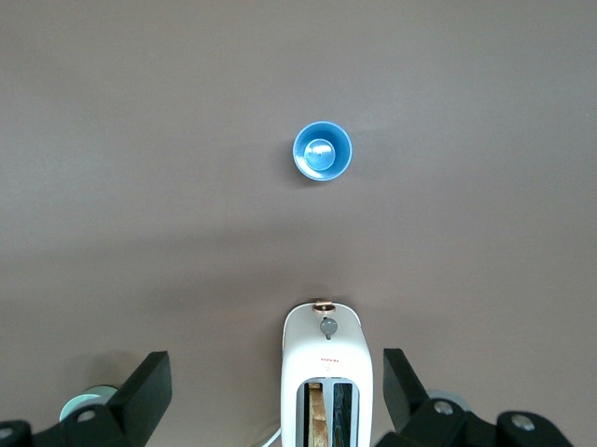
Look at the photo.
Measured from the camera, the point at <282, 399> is 52 centimetres away.
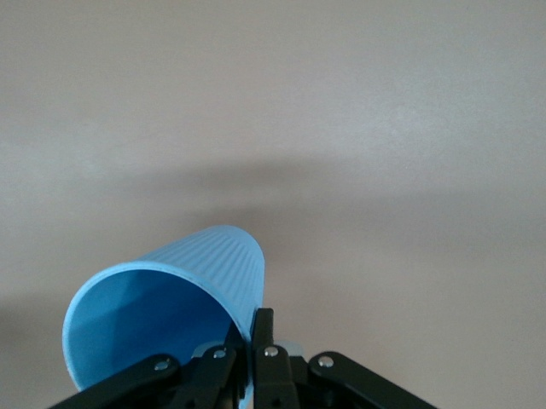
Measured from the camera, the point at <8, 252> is 46 centimetres away.
